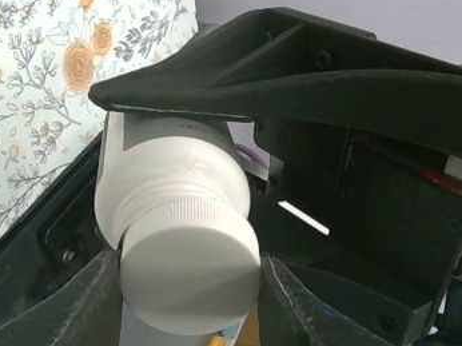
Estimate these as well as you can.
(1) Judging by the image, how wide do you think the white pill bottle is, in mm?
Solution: 47
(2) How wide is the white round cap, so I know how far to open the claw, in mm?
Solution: 36
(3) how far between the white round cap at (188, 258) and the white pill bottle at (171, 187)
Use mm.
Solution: 23
